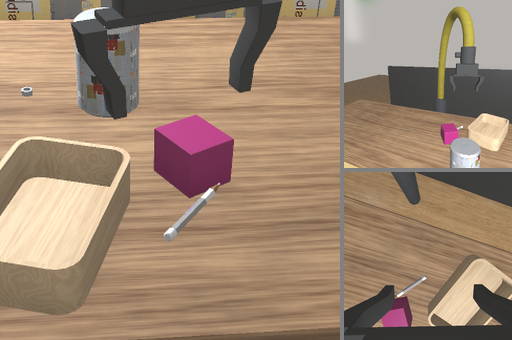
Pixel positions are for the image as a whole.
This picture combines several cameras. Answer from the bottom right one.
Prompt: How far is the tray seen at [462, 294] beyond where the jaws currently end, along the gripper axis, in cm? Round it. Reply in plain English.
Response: The approach-axis offset between the TCP and the tray seen at [462, 294] is 16 centimetres.

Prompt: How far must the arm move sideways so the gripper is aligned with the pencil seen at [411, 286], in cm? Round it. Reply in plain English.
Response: For the fingers to line up with the pencil seen at [411, 286], the hand should shift 4 centimetres left.

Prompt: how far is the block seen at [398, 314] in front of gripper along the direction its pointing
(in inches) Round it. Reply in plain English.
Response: The axial distance from the jaws to the block seen at [398, 314] is 4 inches.

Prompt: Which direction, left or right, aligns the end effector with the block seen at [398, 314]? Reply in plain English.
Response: The block seen at [398, 314] is positioned to the gripper's left.

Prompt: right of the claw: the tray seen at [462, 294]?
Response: Yes.

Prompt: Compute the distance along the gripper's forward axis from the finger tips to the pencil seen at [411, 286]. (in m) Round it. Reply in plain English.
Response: The pencil seen at [411, 286] lies ahead of the gripper tips, along the gripper axis, by 0.16 metres.

